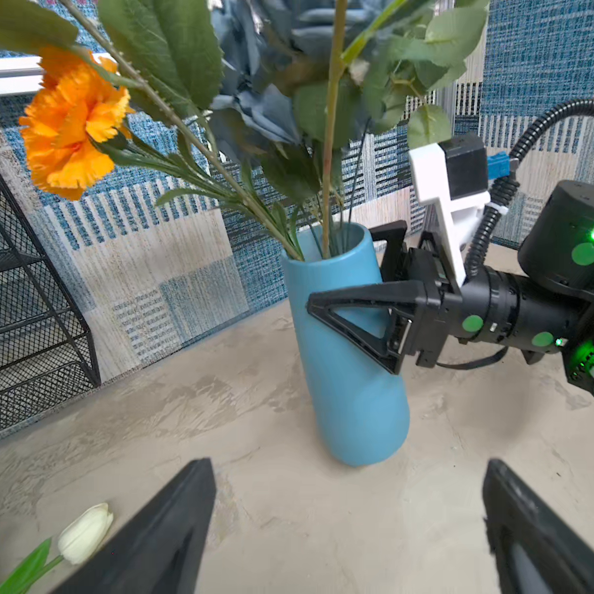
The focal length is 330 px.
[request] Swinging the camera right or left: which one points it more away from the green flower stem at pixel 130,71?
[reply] right
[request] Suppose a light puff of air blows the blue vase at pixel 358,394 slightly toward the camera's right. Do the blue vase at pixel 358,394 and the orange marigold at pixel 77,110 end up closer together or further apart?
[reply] further apart
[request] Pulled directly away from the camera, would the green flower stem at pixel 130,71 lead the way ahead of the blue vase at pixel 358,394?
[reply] no
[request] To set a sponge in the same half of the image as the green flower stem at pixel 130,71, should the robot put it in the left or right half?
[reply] left
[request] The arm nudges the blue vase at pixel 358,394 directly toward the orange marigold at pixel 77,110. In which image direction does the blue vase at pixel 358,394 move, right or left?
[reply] left
